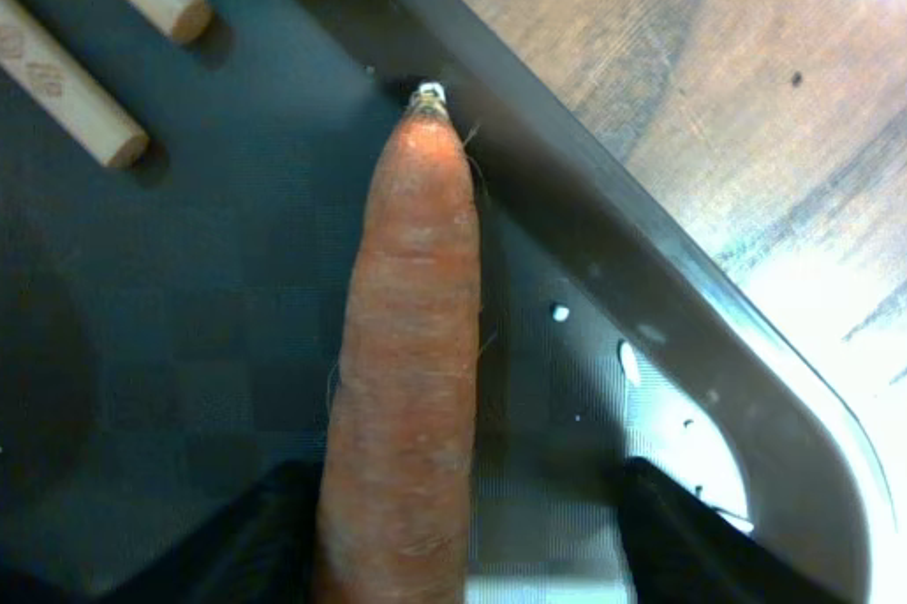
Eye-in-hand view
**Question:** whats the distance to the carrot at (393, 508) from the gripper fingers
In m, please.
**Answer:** 0.022 metres

